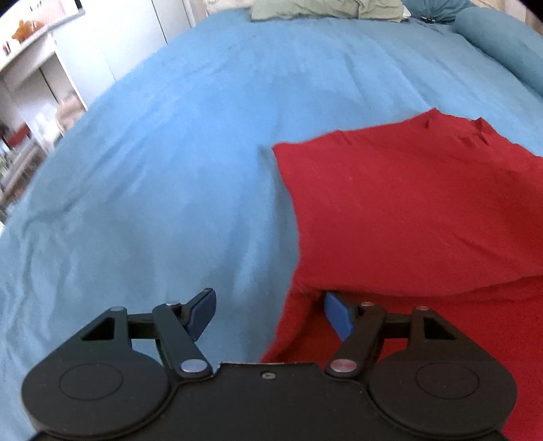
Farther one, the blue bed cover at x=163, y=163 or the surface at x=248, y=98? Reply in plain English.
The surface at x=248, y=98, it's more distant.

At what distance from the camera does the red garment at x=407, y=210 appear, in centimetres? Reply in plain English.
16.9 cm.

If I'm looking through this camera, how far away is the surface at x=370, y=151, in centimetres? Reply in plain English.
About 21.3 cm from the camera.

